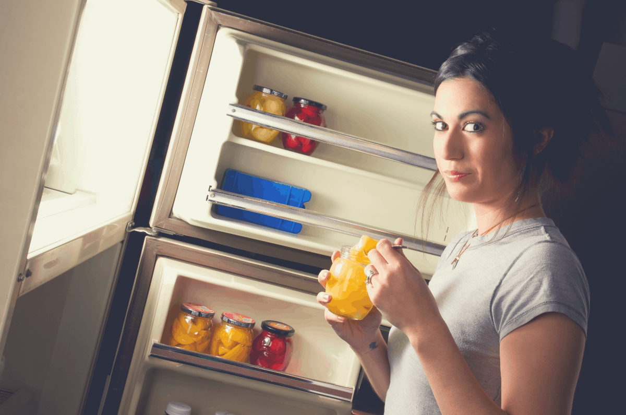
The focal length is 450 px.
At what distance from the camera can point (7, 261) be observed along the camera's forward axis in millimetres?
683

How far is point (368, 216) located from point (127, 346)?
2.59ft

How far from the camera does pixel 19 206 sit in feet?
2.15

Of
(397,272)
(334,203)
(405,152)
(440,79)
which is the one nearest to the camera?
(397,272)

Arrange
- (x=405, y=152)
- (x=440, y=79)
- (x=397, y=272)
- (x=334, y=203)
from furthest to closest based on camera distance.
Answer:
1. (x=334, y=203)
2. (x=405, y=152)
3. (x=440, y=79)
4. (x=397, y=272)

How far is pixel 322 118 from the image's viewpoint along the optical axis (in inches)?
50.4

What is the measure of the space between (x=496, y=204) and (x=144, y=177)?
1.04 meters

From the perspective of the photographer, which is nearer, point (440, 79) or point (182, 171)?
point (440, 79)

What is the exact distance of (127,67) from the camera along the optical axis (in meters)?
1.23

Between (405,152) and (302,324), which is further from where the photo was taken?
(302,324)

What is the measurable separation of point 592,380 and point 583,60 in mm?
1045

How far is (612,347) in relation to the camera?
4.68 feet

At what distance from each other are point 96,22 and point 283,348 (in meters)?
1.01

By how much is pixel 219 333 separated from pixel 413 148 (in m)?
0.80

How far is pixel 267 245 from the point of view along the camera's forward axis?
127 cm

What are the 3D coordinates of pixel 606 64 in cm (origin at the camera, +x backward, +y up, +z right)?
(-143, 46, 94)

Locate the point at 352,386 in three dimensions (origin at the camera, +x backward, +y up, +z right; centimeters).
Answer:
(-128, -51, 11)

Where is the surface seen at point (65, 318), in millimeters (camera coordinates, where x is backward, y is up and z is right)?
(-1280, -319, -710)

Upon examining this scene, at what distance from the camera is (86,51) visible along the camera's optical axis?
116cm

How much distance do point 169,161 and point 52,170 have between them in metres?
0.33

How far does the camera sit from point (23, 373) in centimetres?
129

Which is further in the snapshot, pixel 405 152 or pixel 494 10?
pixel 494 10

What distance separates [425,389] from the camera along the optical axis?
758mm
